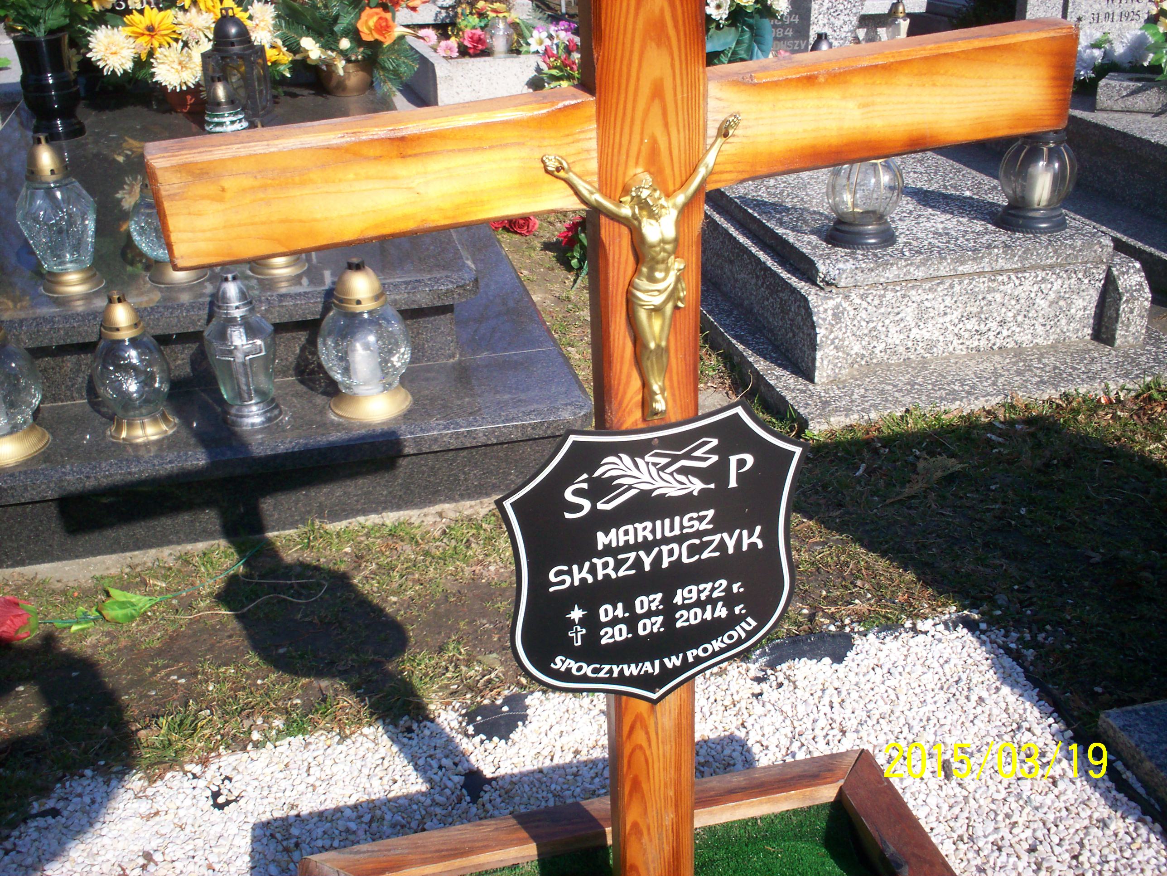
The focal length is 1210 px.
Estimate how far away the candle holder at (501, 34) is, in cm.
522.1
